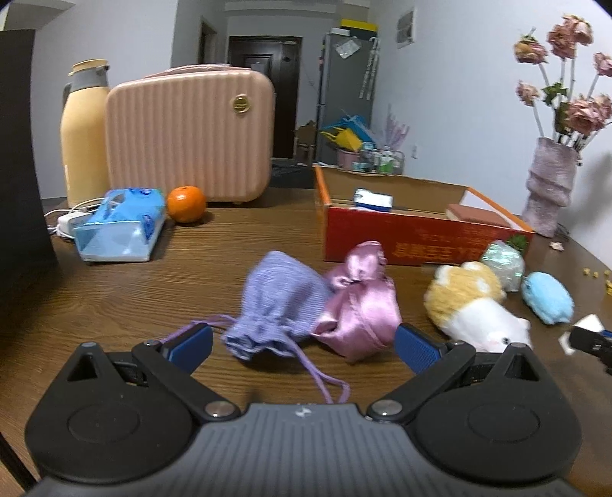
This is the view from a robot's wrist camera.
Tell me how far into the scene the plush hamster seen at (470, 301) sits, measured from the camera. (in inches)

approx. 8.3 inches

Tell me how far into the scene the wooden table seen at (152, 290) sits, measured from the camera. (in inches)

approx. 10.5 inches

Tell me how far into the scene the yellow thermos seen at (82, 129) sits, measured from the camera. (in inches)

approx. 14.7 inches

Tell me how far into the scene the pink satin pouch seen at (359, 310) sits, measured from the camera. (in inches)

approx. 8.1 inches

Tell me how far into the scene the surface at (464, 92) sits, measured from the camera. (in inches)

approx. 43.9 inches

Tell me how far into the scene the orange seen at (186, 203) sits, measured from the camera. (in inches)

approx. 15.3 inches

